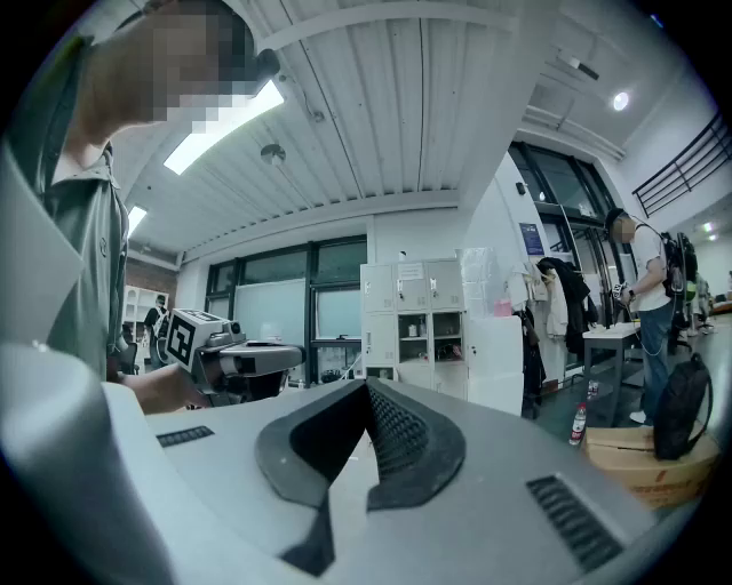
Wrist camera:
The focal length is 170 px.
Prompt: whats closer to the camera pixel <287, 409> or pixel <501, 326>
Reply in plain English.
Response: In this photo, of pixel <287, 409> and pixel <501, 326>, the one closer to the camera is pixel <287, 409>.

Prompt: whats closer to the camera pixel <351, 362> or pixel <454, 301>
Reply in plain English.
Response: In this photo, of pixel <351, 362> and pixel <454, 301>, the one closer to the camera is pixel <454, 301>.

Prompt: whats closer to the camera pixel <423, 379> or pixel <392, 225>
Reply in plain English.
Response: In this photo, of pixel <423, 379> and pixel <392, 225>, the one closer to the camera is pixel <423, 379>.

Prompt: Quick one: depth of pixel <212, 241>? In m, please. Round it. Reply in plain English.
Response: The estimated depth of pixel <212, 241> from the camera is 2.6 metres.

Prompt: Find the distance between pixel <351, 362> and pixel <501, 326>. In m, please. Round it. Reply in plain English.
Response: The segment joining pixel <351, 362> and pixel <501, 326> has a length of 1.8 metres.

